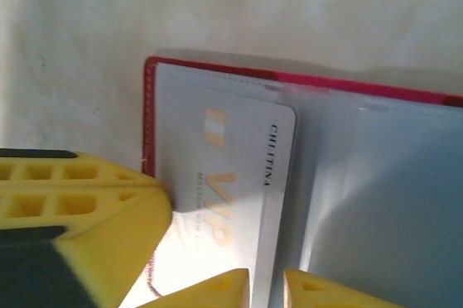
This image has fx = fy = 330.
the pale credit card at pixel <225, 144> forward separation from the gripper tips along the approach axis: 2.7 centimeters
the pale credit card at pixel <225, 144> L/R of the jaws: Left
